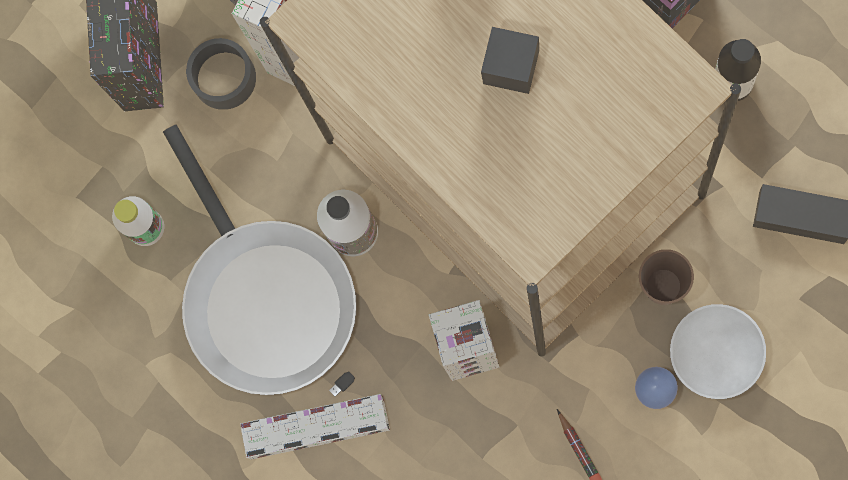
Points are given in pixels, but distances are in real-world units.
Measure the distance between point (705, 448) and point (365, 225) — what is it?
549 millimetres

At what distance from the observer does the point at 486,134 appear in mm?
2128

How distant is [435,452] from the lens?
8.731ft

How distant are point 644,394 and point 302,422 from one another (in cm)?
46.2

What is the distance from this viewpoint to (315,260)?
2.716 metres

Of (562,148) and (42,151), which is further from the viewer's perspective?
(42,151)

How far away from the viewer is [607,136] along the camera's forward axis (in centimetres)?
211.7

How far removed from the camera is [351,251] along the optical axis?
267.7 centimetres

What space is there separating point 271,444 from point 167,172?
42.0 cm

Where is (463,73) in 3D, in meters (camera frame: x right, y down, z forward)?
(0.043, -0.183, 2.142)

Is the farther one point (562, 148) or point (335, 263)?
point (335, 263)

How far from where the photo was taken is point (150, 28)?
2.734 meters

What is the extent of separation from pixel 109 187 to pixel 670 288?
80.0cm

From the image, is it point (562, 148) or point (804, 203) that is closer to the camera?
point (562, 148)

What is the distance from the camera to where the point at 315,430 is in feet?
8.661

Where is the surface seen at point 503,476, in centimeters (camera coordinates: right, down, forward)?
(10.8, 32.1, 264.9)

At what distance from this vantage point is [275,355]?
106.20 inches
